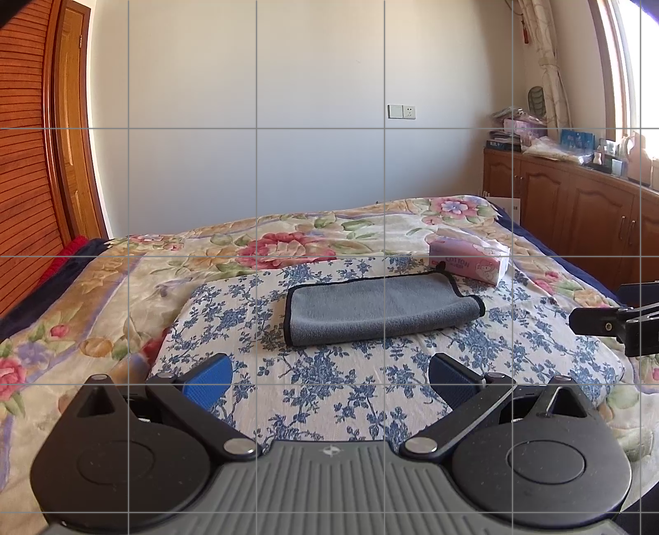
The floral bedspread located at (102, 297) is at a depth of 55.8 centimetres.
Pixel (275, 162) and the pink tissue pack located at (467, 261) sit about 137.8 centimetres from each other.
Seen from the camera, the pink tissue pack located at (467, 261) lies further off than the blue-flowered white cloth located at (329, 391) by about 21.7 centimetres.
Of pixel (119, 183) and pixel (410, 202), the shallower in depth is pixel (410, 202).
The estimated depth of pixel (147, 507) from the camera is 3.6 centimetres.
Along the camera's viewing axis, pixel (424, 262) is 64.4 centimetres out.
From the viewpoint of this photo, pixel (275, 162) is 161.7 centimetres away.
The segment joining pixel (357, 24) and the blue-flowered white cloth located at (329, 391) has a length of 187.6 centimetres.
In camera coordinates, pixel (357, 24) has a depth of 127.2 centimetres.
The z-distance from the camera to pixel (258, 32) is 123.4 centimetres.
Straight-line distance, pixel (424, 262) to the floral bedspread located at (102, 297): 73.4 centimetres.
